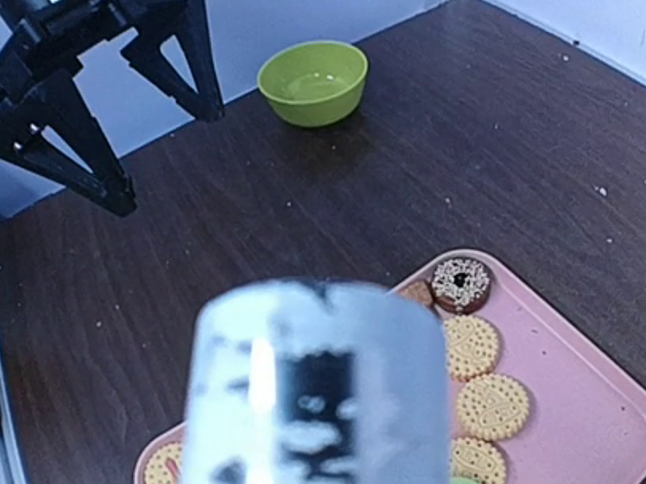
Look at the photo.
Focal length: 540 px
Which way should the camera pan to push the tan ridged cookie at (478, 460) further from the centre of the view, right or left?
left
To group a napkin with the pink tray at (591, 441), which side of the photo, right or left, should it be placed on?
right
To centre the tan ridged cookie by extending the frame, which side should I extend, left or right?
right
